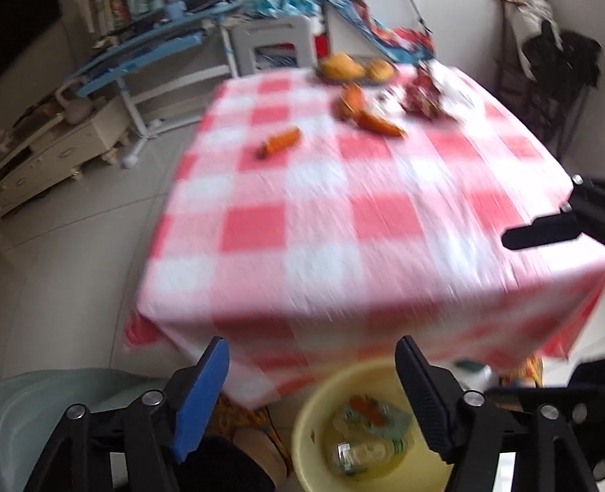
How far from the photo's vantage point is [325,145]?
344mm

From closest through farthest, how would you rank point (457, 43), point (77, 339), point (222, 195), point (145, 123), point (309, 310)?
1. point (309, 310)
2. point (222, 195)
3. point (77, 339)
4. point (457, 43)
5. point (145, 123)

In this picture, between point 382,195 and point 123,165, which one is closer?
point 382,195

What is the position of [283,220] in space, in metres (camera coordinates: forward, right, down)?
(0.274, -0.018, -0.024)

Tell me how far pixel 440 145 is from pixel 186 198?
0.32 meters

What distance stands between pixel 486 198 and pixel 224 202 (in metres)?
0.28

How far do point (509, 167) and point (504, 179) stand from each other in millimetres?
36

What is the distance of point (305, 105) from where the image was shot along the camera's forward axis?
1.412ft

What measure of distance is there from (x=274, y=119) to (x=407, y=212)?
0.26 metres

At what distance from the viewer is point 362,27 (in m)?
1.13

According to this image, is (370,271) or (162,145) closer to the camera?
(370,271)

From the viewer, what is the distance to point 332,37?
123.6cm

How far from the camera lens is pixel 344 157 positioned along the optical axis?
0.32 meters

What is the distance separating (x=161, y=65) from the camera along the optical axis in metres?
1.35

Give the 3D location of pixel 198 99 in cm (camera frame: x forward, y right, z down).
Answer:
(161.7, -66.9, -95.8)

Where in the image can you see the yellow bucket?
[372,486]

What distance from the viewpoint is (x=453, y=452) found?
54 millimetres

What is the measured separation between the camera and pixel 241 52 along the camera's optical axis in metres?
1.28
